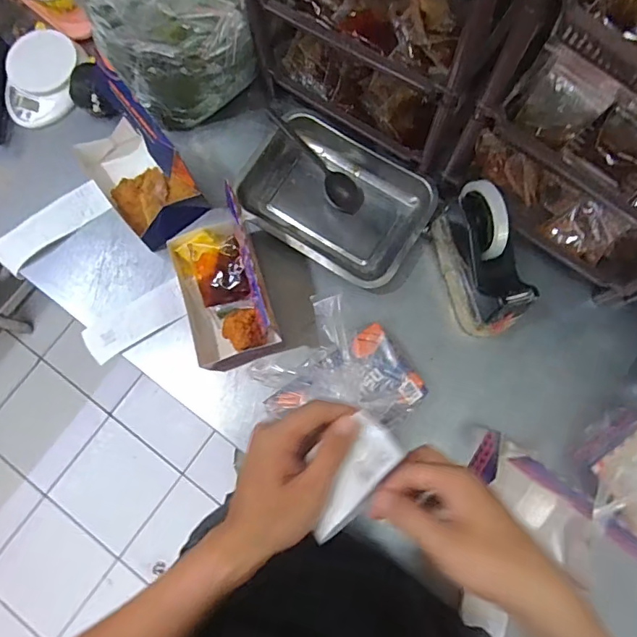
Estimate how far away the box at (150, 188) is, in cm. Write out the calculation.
Opposite edges: (80, 64), (194, 222)
Actual span ≈ 25.8 cm
Apparent span = √((194 - 80)² + (222 - 64)²) = 195 px
Focal length ≈ 470 px
Depth = focal length × actual span / apparent span = 470 × 25.8 / 195 = 62.2 cm
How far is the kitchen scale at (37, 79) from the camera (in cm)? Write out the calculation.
Opposite edges: (39, 29), (39, 128)
Actual span ≈ 15.2 cm
Apparent span = 128 - 29 = 99 px
Depth = focal length × actual span / apparent span = 470 × 15.2 / 99 = 72.2 cm
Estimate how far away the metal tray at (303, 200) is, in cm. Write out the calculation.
Opposite edges: (257, 154), (413, 247)
Actual span ≈ 26.3 cm
Apparent span = √((413 - 257)² + (247 - 154)²) = 182 px
Depth = focal length × actual span / apparent span = 470 × 26.3 / 182 = 67.9 cm
